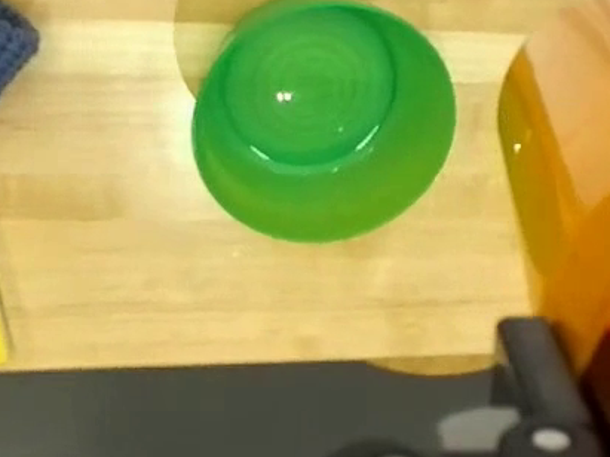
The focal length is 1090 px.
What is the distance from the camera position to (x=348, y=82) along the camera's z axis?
1.690 ft

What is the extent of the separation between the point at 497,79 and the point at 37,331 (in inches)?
10.59

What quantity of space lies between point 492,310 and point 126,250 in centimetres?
20.7

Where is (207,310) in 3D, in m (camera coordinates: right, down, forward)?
(-0.052, 0.044, 0.582)

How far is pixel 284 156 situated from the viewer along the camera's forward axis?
1.748 feet

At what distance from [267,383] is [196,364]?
4.224ft

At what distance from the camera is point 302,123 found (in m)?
0.53

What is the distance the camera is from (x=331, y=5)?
0.49 m

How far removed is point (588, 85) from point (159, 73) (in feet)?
1.08

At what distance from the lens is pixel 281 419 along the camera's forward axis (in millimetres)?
1919

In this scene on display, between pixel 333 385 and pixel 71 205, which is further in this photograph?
pixel 333 385

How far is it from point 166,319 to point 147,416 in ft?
4.36

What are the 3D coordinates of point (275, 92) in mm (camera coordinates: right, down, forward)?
(-13, -63, 515)

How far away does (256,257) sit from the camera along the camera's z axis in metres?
0.57

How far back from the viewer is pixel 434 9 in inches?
20.09

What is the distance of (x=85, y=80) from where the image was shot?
50.4 centimetres

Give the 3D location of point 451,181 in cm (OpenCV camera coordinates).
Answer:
(7.6, -2.4, 56.1)

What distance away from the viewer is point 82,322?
57.5cm

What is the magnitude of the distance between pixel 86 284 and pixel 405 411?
4.786 ft
